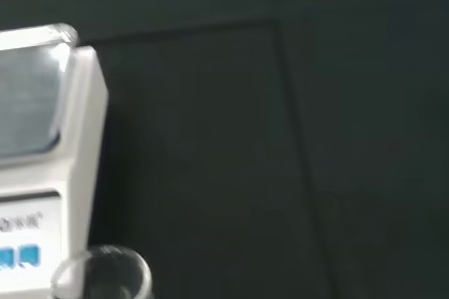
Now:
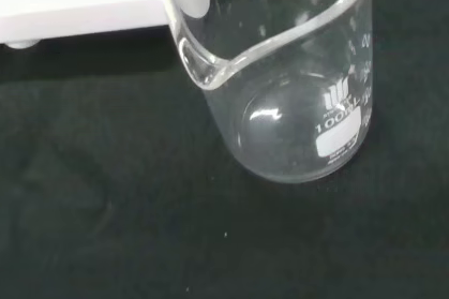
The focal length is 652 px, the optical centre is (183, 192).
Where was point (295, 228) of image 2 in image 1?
out of view
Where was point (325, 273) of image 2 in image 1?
out of view
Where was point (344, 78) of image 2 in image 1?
out of view
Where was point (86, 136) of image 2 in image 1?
out of view
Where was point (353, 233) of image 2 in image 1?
out of view
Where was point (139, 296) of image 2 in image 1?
out of view
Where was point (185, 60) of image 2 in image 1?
out of view
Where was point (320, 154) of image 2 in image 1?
out of view
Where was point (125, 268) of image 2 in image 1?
out of view
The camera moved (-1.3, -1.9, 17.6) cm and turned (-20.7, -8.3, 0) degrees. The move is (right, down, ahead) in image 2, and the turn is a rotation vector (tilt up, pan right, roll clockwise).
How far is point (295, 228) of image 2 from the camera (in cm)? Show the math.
Same point in image 1: out of view, so can't triangulate
Depth: about 20.9 cm
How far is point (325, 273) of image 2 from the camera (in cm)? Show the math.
Same point in image 1: out of view, so can't triangulate
Depth: about 20.0 cm
